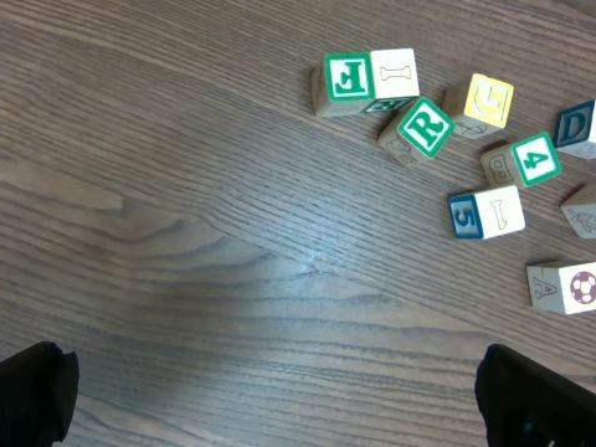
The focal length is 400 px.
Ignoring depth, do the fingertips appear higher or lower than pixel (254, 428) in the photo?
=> higher
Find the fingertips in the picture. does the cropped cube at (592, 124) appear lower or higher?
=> higher
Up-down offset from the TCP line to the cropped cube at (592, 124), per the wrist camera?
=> up by 1.5 centimeters
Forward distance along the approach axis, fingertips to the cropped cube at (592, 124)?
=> 20.0 centimeters
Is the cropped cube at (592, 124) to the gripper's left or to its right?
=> right
